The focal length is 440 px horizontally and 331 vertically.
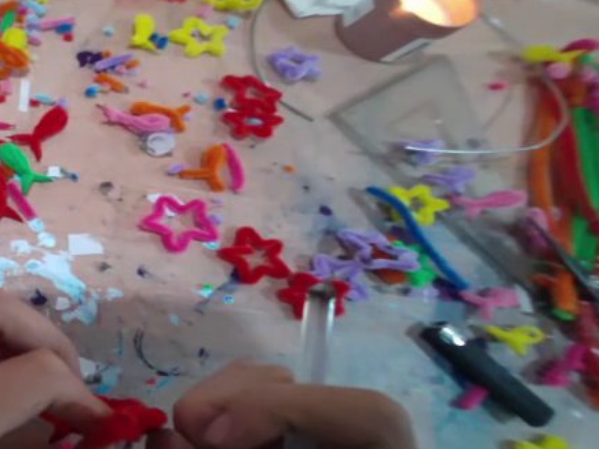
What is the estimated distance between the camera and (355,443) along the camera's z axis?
0.423 ft

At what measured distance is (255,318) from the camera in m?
0.28

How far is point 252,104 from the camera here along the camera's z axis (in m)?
0.32

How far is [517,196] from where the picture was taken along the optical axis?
16.20 inches

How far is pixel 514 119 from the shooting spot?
482 millimetres

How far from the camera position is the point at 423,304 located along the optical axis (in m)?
0.35

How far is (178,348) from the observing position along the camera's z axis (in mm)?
239

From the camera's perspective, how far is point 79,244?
0.22 metres

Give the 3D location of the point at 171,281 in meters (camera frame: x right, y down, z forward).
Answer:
(-0.057, 0.041, 0.249)

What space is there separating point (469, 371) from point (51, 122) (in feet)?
0.99

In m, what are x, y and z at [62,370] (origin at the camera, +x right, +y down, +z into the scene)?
(-0.050, 0.049, 0.101)

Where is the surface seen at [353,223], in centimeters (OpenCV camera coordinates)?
(3.0, -0.1, 34.5)

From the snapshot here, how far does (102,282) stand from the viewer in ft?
0.73
